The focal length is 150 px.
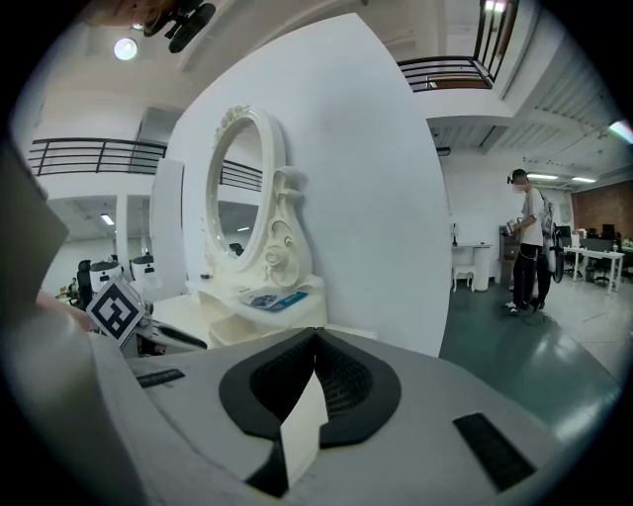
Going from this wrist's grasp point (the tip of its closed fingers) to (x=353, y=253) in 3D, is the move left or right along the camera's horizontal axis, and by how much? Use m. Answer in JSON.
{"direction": "right", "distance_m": 0.091}

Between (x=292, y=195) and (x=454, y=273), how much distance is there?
295.5 centimetres

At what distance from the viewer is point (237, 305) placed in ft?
1.028

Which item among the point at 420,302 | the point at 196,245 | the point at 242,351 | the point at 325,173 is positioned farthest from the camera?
the point at 196,245

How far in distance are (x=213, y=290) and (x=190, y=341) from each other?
0.305 meters

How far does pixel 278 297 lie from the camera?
33.9 centimetres

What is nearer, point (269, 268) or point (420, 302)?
point (420, 302)

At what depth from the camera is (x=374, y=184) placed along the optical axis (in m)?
0.299

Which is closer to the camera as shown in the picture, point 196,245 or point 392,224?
point 392,224

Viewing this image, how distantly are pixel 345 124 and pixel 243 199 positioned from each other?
18.25 inches

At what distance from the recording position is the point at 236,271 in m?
0.502

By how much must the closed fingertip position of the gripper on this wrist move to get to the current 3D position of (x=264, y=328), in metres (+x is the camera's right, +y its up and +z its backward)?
(-0.100, -0.103, -0.169)

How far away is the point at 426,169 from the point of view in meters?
0.241

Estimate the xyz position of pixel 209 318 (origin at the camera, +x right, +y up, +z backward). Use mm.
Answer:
(-379, -235, -432)

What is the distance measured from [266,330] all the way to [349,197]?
13.45 inches

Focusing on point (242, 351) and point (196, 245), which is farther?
point (196, 245)

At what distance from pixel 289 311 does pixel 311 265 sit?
5.15 inches

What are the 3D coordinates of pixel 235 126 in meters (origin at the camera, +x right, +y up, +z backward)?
(-0.350, 0.539, -0.483)

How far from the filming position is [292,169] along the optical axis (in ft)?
1.160

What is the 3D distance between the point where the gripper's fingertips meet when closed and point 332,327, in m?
0.300

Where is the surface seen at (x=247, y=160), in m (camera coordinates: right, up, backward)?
(-0.286, 0.377, -0.528)

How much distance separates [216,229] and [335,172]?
1.992ft

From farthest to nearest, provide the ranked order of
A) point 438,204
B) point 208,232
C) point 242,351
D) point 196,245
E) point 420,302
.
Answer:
point 196,245 → point 208,232 → point 420,302 → point 438,204 → point 242,351

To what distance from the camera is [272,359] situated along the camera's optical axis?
2.62 inches

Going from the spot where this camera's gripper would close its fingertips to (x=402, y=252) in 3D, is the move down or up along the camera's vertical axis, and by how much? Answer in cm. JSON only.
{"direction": "up", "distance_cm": 5.2}

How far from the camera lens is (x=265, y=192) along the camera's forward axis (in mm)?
372

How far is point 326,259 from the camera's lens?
1.219 feet
